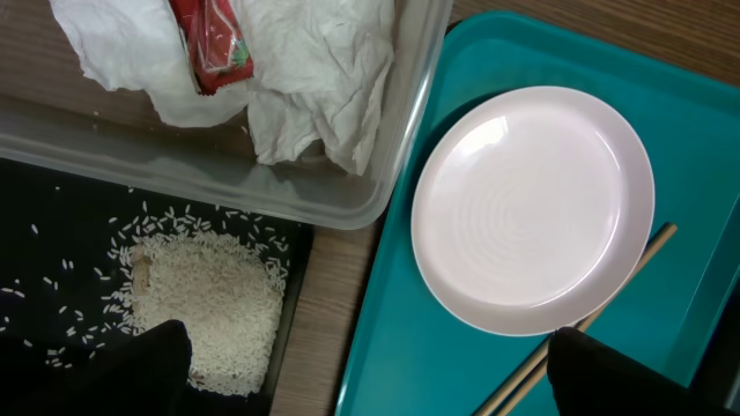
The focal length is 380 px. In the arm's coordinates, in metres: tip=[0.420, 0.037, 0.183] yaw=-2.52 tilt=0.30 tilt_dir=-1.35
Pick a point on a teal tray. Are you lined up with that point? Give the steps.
Teal tray: at (428, 364)
Where the gripper would land: (339, 209)
Gap right in the picture ≈ 0.074 m
Gap up in the picture ≈ -0.133 m
Picture right, in the arm's axes = (cos(yaw), sin(yaw)) = (cos(-2.52), sin(-2.52)) = (-0.813, -0.582)
Picture up, in the arm's axes = (-sin(yaw), cos(yaw)) = (0.582, -0.813)
Move = gap right · picture right + gap up · picture up = 0.074 · (-0.813, -0.582) + (-0.133) · (0.582, -0.813) = (-0.138, 0.065) m
New position = tip + move = (0.420, 0.037) + (-0.138, 0.065) = (0.282, 0.102) m
Length of the move = √((-0.138)² + 0.065²) = 0.153 m
Lined up (within 0.02 m)? 0.153 ≥ 0.02, so no
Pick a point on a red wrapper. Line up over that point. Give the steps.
Red wrapper: at (222, 64)
Where the gripper would land: (339, 209)
Gap right in the picture ≈ -0.070 m
Gap up in the picture ≈ 0.093 m
Picture right, in the arm's axes = (cos(yaw), sin(yaw)) = (cos(-2.52), sin(-2.52)) = (-0.813, -0.582)
Picture up, in the arm's axes = (-sin(yaw), cos(yaw)) = (0.582, -0.813)
Move = gap right · picture right + gap up · picture up = -0.070 · (-0.813, -0.582) + 0.093 · (0.582, -0.813) = (0.111, -0.035) m
New position = tip + move = (0.420, 0.037) + (0.111, -0.035) = (0.531, 0.002) m
Length of the move = √(0.111² + (-0.035)²) = 0.116 m
Lined up to begin with (within 0.02 m)? 0.116 ≥ 0.02, so no
